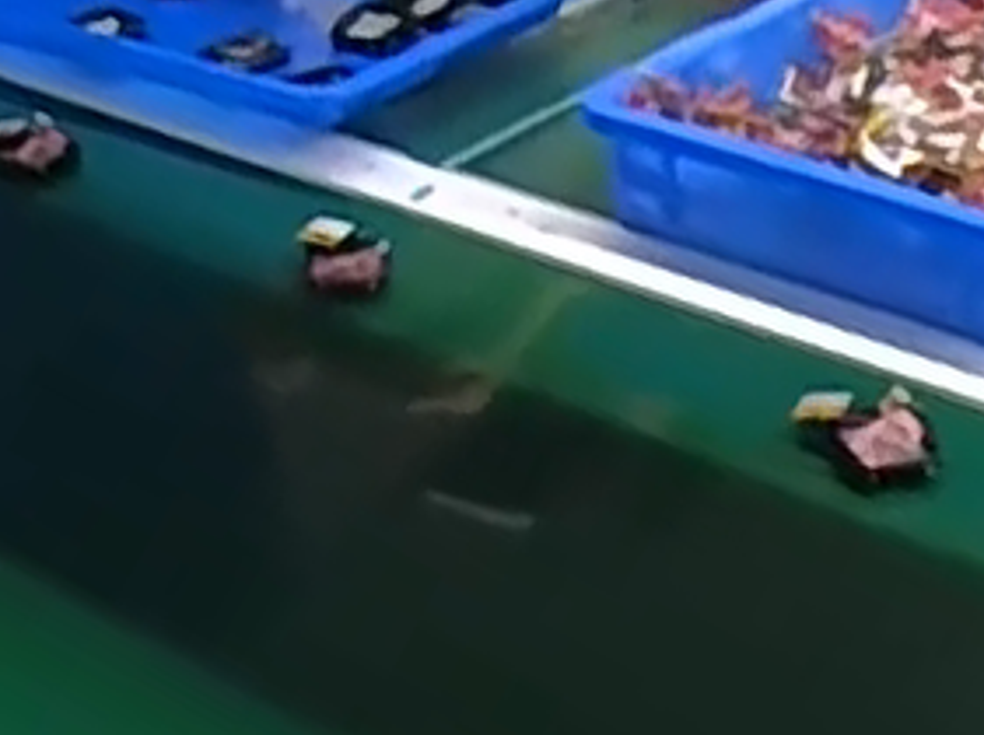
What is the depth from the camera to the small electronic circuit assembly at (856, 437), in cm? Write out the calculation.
Opposite edges: (797, 439), (937, 440)
Real span parallel to the image plane ≈ 5.4 cm
Span in pixels = √((937 − 797)² + (440 − 439)²) = 140 px
Focal length ≈ 2050 px
Depth = focal length × real span / span in pixels = 2050 × 5.4 / 140 = 79.1 cm
